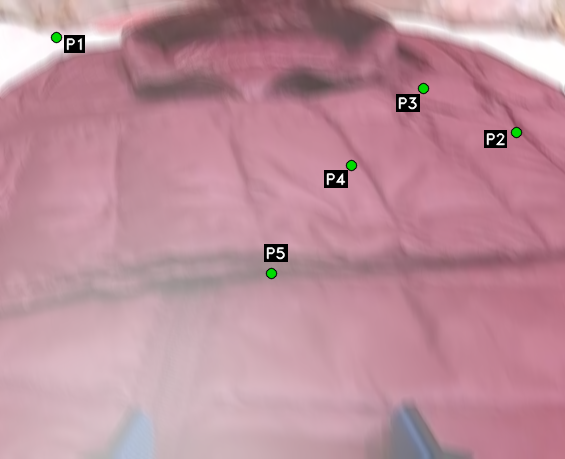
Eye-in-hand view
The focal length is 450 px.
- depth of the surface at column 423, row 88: 296 millimetres
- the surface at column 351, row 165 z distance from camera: 224 millimetres
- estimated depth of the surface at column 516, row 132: 247 millimetres
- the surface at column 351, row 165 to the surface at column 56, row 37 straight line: 481 millimetres
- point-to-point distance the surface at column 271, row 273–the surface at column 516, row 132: 188 millimetres
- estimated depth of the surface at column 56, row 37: 497 millimetres
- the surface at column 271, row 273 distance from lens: 162 millimetres
